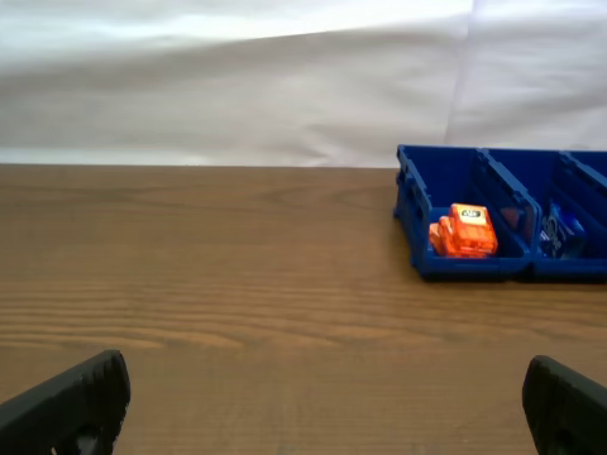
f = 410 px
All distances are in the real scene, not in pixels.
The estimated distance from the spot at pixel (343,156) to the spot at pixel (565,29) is 33.0 cm.
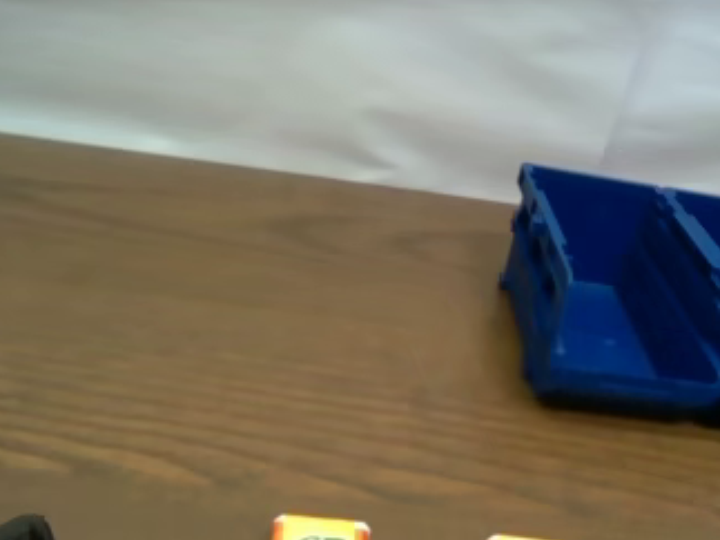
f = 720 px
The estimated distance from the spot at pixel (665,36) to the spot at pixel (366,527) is 44.4 cm.
